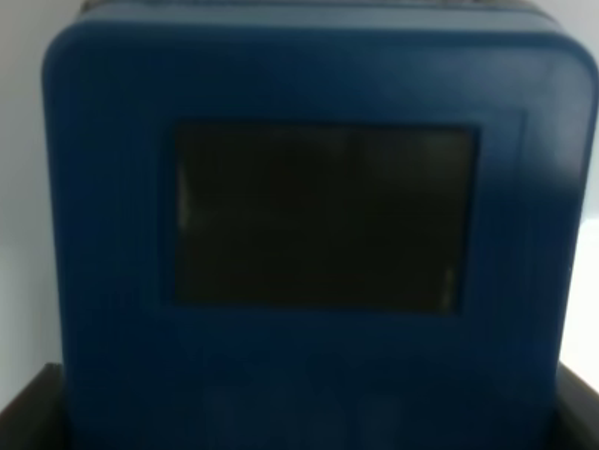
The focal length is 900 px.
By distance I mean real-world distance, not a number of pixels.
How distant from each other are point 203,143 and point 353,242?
0.066 ft

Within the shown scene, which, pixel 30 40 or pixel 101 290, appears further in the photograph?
pixel 30 40

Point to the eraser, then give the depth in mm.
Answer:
[315, 312], 104 mm

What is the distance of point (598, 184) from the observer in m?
0.152

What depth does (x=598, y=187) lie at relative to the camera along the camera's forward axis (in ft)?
0.499

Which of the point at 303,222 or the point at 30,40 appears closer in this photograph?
the point at 303,222

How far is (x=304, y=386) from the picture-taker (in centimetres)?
10.7

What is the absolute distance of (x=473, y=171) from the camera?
3.93 inches

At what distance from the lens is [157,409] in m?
0.108

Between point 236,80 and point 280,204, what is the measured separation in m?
0.014

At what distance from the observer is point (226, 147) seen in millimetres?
99

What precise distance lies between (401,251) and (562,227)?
18 millimetres

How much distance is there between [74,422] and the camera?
108 mm

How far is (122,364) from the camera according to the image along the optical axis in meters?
0.106

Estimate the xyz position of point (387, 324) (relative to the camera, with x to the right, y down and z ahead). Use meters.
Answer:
(0.010, 0.012, 0.105)

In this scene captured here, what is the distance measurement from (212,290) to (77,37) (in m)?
0.031

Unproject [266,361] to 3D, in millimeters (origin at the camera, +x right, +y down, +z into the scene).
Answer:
(-4, 16, 106)
